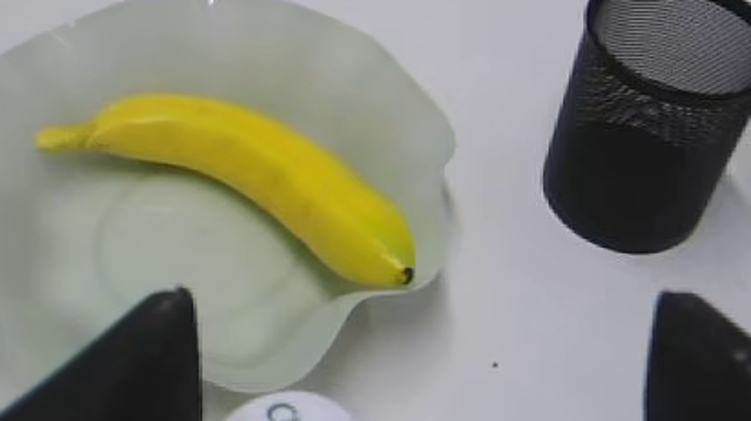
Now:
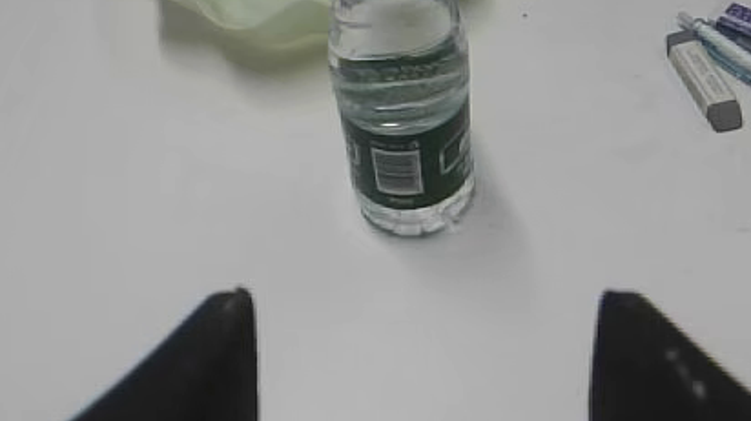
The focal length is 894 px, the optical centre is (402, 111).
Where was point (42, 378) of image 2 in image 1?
out of view
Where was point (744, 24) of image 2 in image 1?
out of view
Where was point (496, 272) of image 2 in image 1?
out of view
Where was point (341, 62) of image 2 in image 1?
out of view
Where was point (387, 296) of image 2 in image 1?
out of view
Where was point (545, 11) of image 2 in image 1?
[525, 361]
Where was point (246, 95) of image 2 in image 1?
out of view
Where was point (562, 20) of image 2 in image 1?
[547, 382]
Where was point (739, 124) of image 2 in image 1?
out of view
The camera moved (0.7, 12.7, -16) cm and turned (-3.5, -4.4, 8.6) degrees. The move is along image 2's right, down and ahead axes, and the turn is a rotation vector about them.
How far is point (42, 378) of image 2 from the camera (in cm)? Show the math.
Same point in image 1: out of view, so can't triangulate
Depth ≈ 39.3 cm
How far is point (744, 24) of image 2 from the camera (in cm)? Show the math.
Same point in image 1: out of view, so can't triangulate
Depth ≈ 49.0 cm
